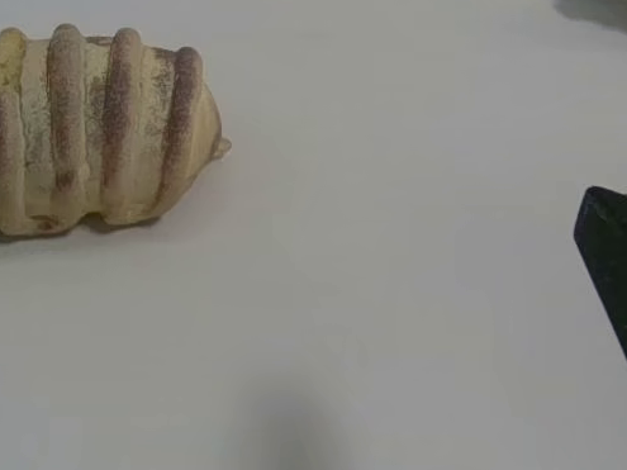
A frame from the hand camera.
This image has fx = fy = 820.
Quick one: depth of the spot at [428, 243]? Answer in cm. 24 cm.
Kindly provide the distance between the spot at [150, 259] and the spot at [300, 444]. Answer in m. 0.07 m.
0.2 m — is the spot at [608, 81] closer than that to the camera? No.
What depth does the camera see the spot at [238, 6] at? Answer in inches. 13 in.
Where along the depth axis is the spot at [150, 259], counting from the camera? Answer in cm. 23 cm.
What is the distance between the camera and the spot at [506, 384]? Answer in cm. 21 cm.
